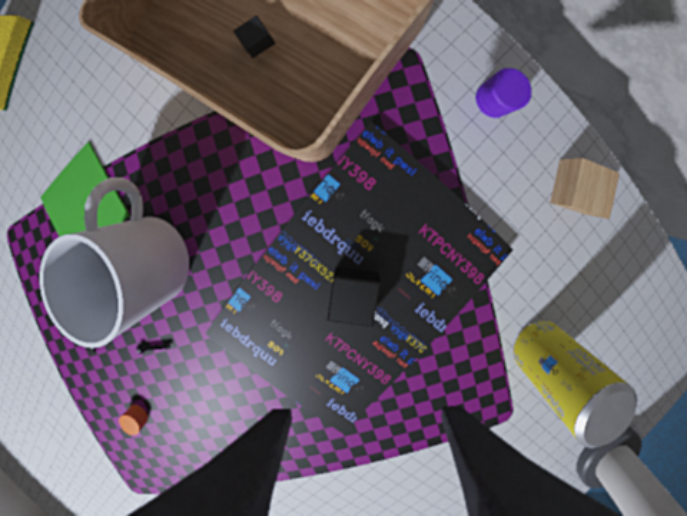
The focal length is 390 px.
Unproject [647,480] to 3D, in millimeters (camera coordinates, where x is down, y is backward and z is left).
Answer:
(232, -265, -311)

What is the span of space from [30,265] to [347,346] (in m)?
0.364

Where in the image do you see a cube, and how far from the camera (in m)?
(584,188), 0.263 m

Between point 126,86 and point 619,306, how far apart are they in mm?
526

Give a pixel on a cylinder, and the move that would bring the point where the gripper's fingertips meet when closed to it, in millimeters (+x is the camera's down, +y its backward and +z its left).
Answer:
(504, 93), offset (-183, -101, -107)

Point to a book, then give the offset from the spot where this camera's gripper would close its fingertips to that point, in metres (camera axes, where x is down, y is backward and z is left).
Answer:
(365, 232), offset (-0.083, -0.160, -0.009)

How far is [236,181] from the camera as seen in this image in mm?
314

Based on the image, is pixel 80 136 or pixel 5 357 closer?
pixel 80 136

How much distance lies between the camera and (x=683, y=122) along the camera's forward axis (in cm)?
32.8

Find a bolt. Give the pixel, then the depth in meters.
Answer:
[143,349], 0.342 meters

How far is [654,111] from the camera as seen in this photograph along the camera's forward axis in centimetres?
36.4

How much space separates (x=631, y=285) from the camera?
0.316 m

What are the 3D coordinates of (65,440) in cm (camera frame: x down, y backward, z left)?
(24.3, -38.8, 37.7)

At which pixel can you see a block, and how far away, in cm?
[254,36], 26.5 cm

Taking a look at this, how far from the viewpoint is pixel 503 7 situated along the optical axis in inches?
18.08

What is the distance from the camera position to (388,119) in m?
0.299

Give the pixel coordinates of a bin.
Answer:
(279, 75)

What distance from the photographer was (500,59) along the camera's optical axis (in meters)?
0.283

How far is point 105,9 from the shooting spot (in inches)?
9.24

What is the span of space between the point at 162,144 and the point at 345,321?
0.727ft

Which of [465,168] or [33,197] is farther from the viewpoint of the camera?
[33,197]

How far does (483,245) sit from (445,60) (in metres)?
0.158
